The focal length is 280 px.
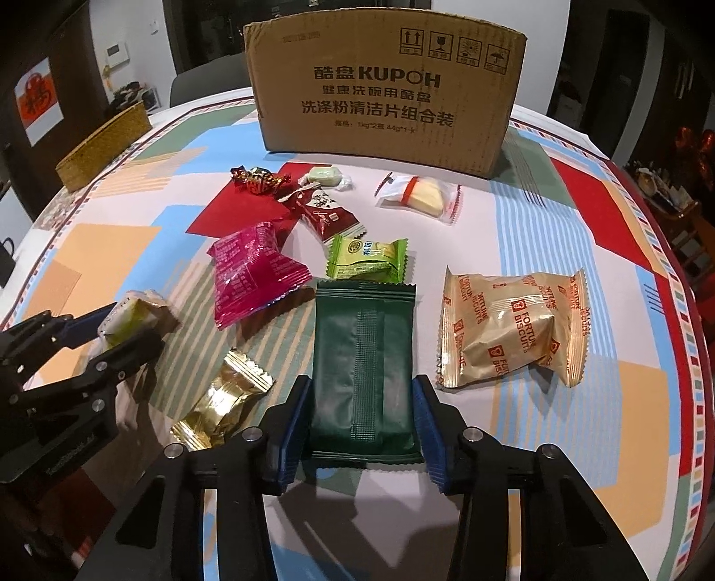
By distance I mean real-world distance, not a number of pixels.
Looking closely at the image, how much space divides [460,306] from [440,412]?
65mm

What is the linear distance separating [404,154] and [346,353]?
0.194 metres

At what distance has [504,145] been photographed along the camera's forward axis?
10.62 inches

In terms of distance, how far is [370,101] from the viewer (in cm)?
18.0

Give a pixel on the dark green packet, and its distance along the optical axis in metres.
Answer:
[363,362], 0.119 metres

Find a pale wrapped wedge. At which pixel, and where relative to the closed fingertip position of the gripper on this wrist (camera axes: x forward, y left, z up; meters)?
(420,197), offset (0.054, -0.041, 0.115)

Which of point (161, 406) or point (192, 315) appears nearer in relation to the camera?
point (161, 406)

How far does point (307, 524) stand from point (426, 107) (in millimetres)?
279

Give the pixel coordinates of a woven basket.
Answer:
(103, 145)

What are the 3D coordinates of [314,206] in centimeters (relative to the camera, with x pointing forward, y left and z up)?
(16.6, 3.0, 6.5)

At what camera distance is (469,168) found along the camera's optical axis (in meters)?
0.214

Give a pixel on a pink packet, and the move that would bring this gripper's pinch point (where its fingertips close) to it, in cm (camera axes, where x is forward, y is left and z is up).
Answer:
[250,273], offset (0.0, 5.7, 5.4)

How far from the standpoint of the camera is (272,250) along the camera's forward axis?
13.4cm

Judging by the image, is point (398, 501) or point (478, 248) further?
point (478, 248)

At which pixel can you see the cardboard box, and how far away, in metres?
(384,94), 0.172 metres

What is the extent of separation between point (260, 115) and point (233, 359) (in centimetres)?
23.0

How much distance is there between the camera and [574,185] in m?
0.235

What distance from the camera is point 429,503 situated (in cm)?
9.6

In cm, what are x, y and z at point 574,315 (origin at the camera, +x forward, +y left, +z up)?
(10.4, -10.2, -0.4)

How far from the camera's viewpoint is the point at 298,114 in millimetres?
202

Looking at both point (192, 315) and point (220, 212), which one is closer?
point (192, 315)

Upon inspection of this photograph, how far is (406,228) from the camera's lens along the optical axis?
0.180m
